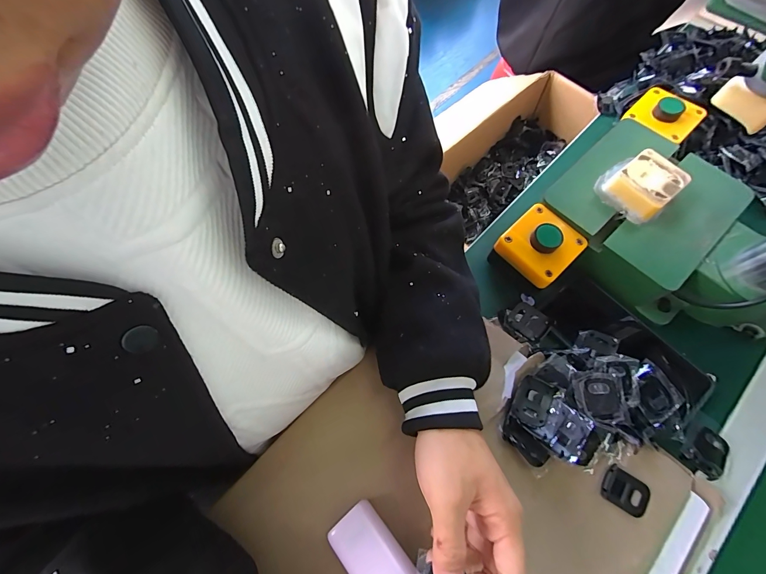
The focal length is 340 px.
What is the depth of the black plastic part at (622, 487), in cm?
30.2
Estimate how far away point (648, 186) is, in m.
0.336
